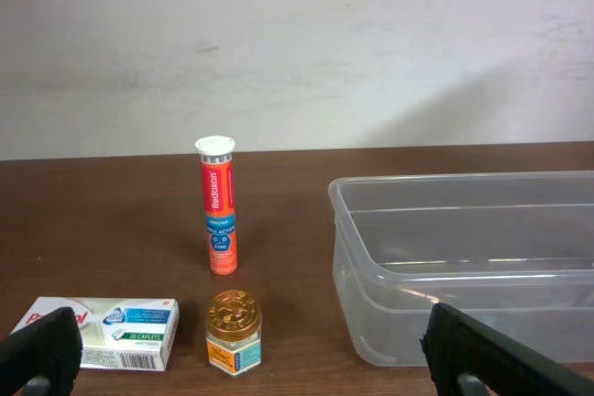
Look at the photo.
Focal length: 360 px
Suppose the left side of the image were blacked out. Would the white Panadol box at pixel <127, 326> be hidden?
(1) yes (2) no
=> (1)
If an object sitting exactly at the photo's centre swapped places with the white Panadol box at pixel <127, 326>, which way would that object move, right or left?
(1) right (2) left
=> (2)
